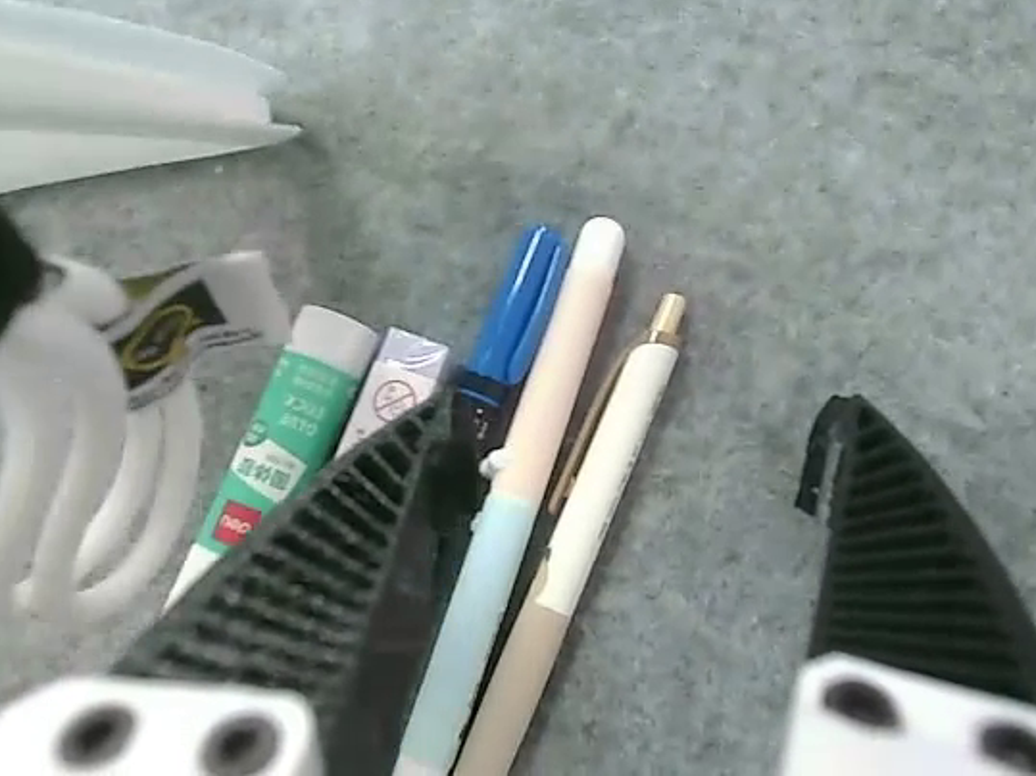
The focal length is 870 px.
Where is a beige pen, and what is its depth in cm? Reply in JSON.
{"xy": [518, 684], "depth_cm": 18.4}
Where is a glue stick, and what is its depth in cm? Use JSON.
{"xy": [291, 438], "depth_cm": 19.7}
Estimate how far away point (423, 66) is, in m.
0.241
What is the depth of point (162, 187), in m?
0.241
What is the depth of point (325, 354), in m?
0.202
